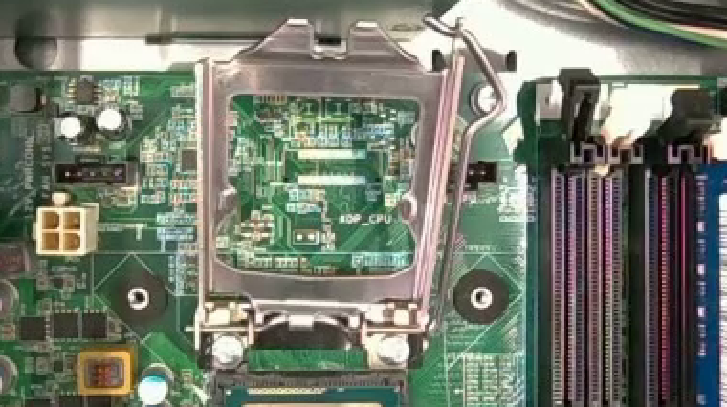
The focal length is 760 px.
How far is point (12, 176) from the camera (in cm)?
16.6
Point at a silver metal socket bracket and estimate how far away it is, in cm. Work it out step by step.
Pixel: (287, 65)
Opposite edges: (199, 183), (445, 184)
Size in the image = sqrt((445 - 199)^2 + (184 - 183)^2) = 246 px
Real size ≈ 4.7 cm
Depth = focal length * real size / size in the image = 760 * 4.7 / 246 = 14.5 cm
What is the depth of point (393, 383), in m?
0.165
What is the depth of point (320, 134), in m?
0.167
